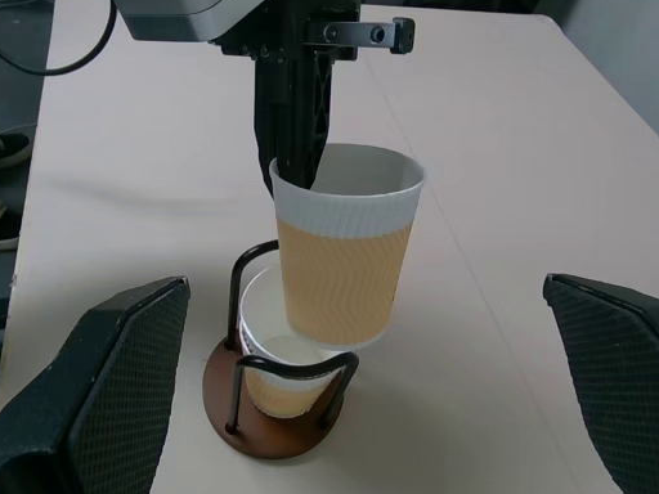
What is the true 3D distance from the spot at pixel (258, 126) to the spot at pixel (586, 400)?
Roughly 0.187 metres.
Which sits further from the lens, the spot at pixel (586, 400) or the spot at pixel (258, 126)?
the spot at pixel (258, 126)
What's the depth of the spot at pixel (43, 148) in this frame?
It's about 0.476 metres away.
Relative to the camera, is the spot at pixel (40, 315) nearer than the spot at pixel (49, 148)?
yes
